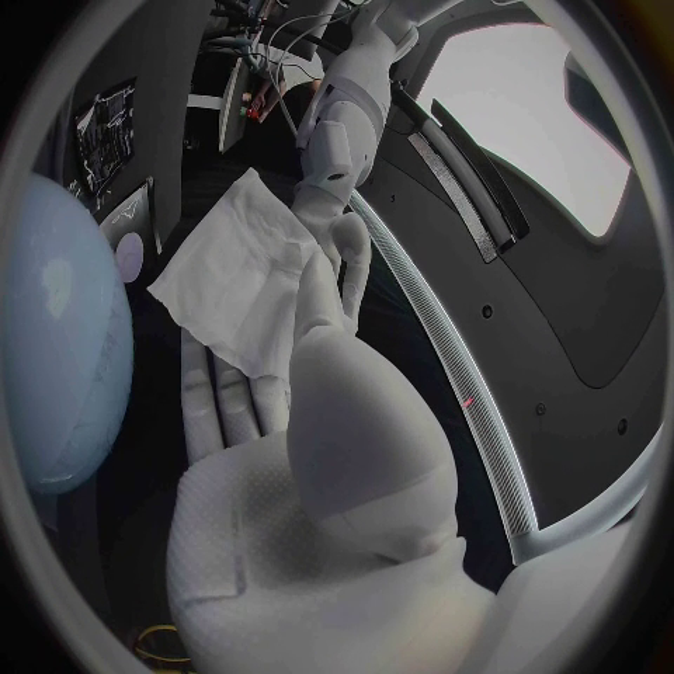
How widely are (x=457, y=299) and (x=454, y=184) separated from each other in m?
1.094

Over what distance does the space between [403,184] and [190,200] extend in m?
1.928

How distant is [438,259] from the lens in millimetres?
1357

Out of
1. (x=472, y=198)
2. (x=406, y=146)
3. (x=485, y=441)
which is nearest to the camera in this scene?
(x=472, y=198)

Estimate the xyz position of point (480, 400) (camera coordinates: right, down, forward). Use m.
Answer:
(1.000, 0.345, 1.005)

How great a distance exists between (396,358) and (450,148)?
91.1cm

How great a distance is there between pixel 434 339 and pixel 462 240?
0.648 metres

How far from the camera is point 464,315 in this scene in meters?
1.197

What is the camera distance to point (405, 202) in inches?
63.46

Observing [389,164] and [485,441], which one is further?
[389,164]

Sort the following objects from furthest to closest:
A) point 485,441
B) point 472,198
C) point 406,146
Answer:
point 406,146
point 485,441
point 472,198

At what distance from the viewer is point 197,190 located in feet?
3.772

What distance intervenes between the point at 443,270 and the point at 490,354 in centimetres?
64.2

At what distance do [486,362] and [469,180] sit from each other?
44.15 inches

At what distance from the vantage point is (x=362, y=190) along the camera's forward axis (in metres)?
2.178

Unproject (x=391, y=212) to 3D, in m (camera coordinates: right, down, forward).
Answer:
(0.632, -1.065, 1.795)

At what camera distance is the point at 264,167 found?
2016 millimetres

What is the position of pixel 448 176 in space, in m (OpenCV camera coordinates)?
(0.300, -0.331, 0.363)

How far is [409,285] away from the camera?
5.238ft

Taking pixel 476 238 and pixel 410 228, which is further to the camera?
pixel 410 228

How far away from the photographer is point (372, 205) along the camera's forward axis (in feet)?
6.711

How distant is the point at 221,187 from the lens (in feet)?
4.291

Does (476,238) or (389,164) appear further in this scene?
(389,164)
